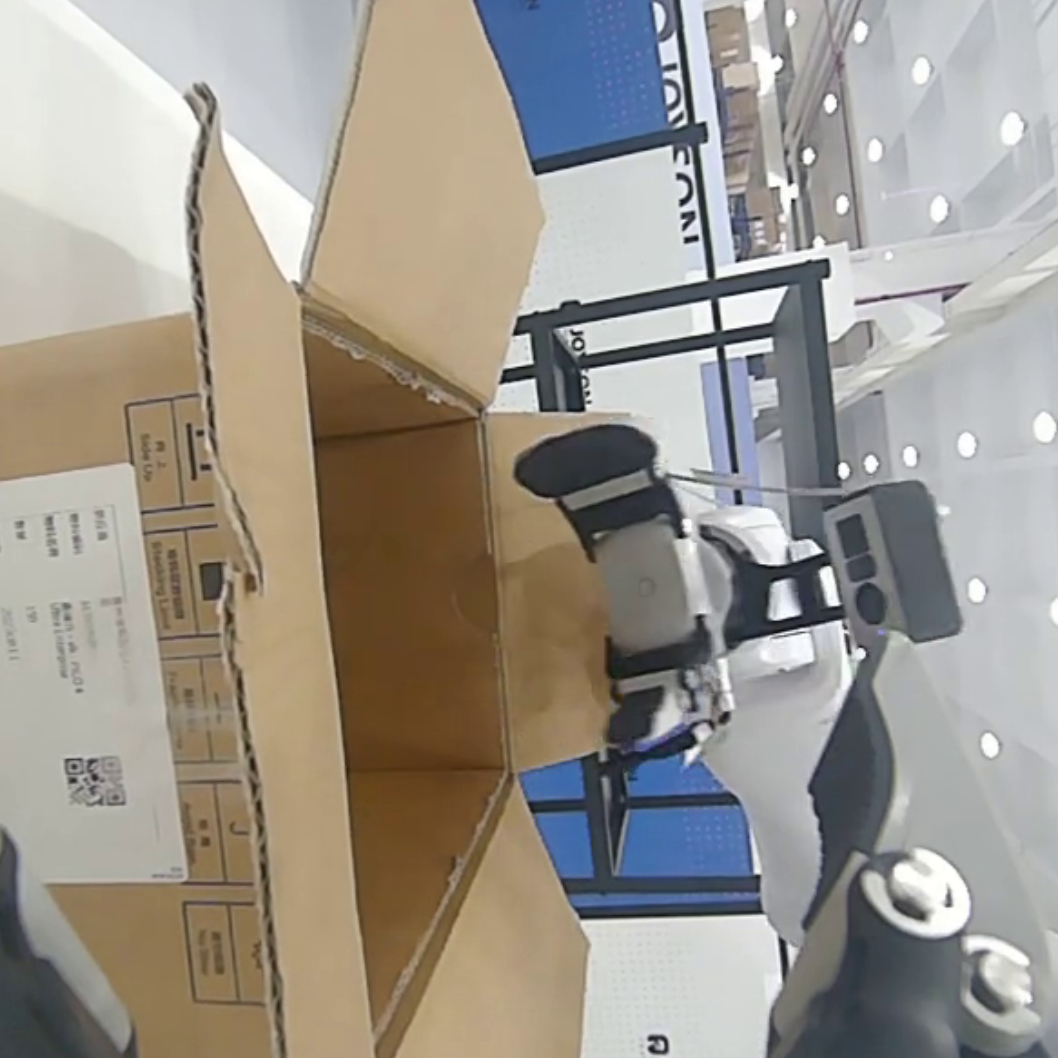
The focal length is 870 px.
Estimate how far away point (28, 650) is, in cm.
26.8
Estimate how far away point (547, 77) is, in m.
3.129
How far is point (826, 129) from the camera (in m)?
5.062
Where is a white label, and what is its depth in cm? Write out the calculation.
Pixel: (37, 561)
Endpoints: (30, 477), (83, 882)
Size in pixels = √((83 - 30)² + (882 - 477)²) = 408 px
Actual size ≈ 12.7 cm
Distance from the camera = focal length · actual size / size in pixels = 870 · 12.7 / 408 = 27.1 cm
